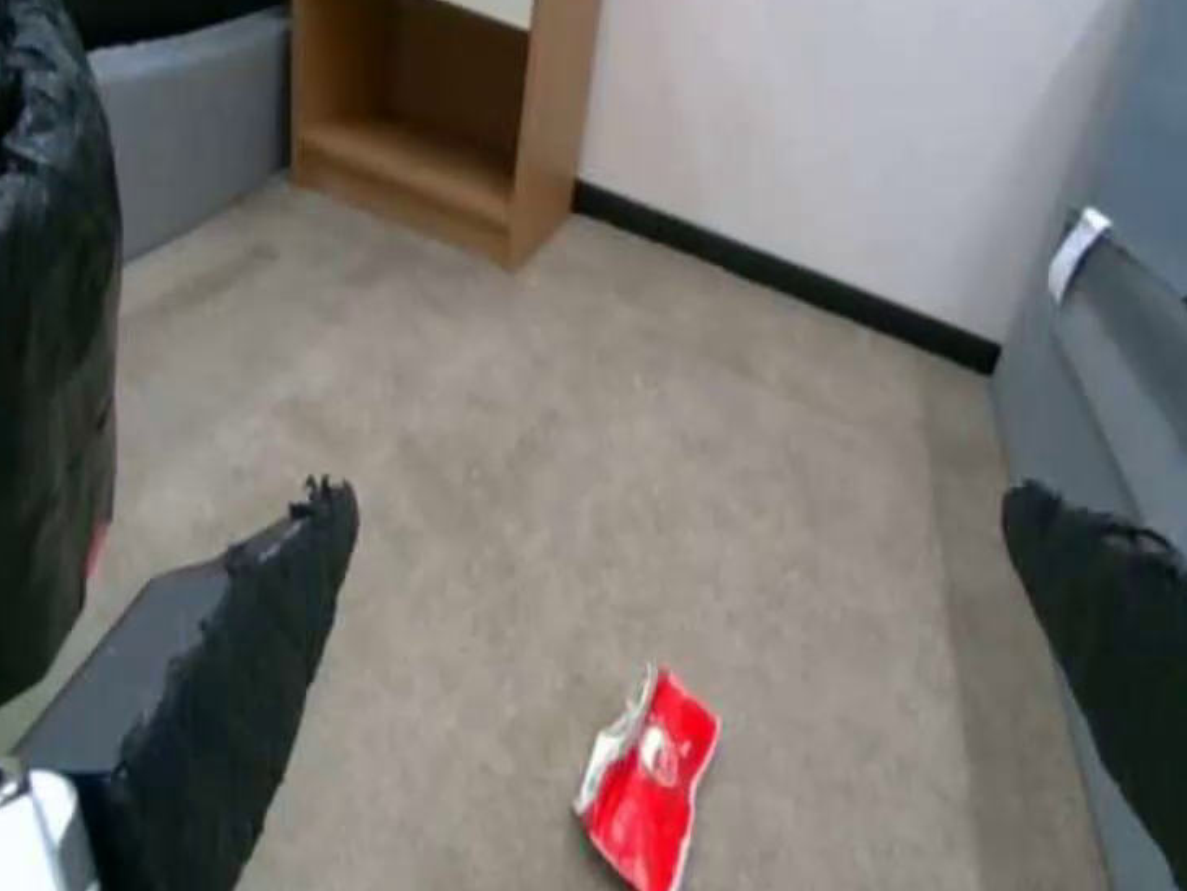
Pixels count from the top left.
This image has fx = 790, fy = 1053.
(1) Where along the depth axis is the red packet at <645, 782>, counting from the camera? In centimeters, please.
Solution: 58.5
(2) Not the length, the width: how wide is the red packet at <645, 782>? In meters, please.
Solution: 0.088
